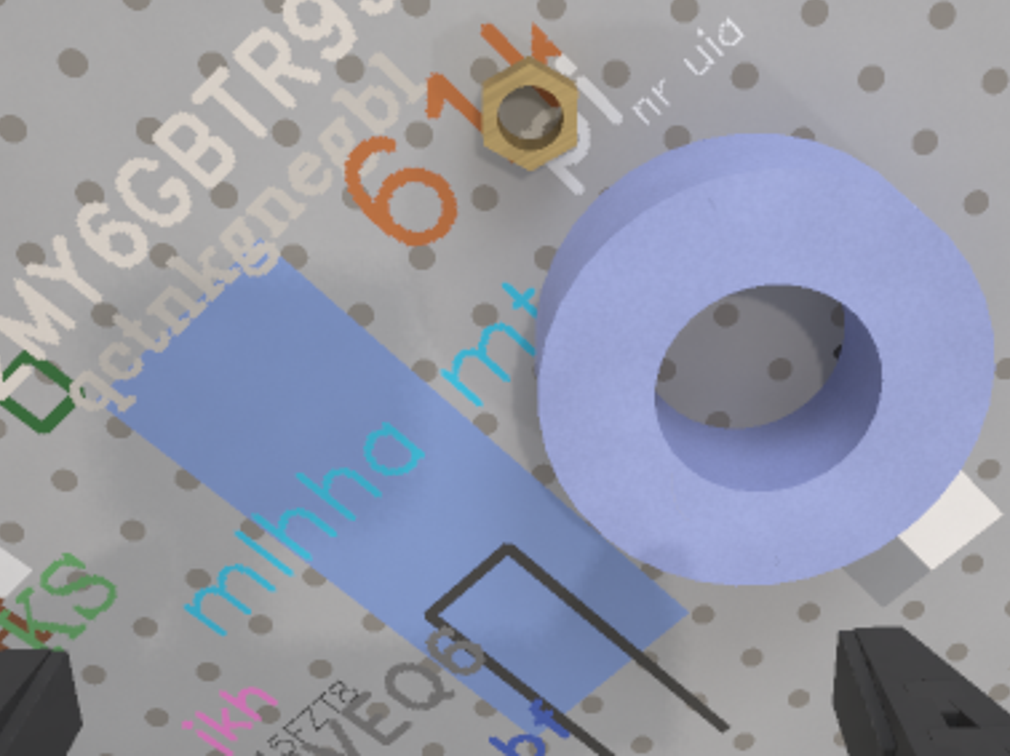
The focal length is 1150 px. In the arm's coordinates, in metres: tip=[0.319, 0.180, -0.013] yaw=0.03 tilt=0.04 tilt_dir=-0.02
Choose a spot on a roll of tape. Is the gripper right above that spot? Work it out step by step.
Roll of tape: at (800, 460)
Where the gripper would land: (478, 334)
Error right in the picture ≈ 0.047 m
Error up in the picture ≈ -0.017 m
Picture right, in the arm's axes = (cos(yaw), sin(yaw)) = (cos(0.03), sin(0.03)) = (1.000, 0.030)
Picture up, in the arm's axes = (-sin(yaw), cos(yaw)) = (-0.030, 1.000)
Move = error right × picture right + error up × picture up = 0.047 × (1.000, 0.030) + (-0.017) × (-0.030, 1.000) = (0.048, -0.016) m
Target = tip + move = (0.319, 0.180) + (0.048, -0.016) = (0.367, 0.164) m
Distance to move = √(0.048² + (-0.016)²) = 0.051 m
Lined up (within 0.02 m)? 0.051 ≥ 0.02, so no
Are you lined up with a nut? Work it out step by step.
Nut: at (541, 145)
Where the gripper would land: (478, 334)
Error right in the picture ≈ 0.011 m
Error up in the picture ≈ 0.030 m
Picture right, in the arm's axes = (cos(yaw), sin(yaw)) = (cos(0.03), sin(0.03)) = (1.000, 0.030)
Picture up, in the arm's axes = (-sin(yaw), cos(yaw)) = (-0.030, 1.000)
Move = error right × picture right + error up × picture up = 0.011 × (1.000, 0.030) + 0.030 × (-0.030, 1.000) = (0.010, 0.030) m
Target = tip + move = (0.319, 0.180) + (0.010, 0.030) = (0.329, 0.210) m
Distance to move = √(0.010² + 0.030²) = 0.032 m
Lined up (within 0.02 m)? 0.032 ≥ 0.02, so no
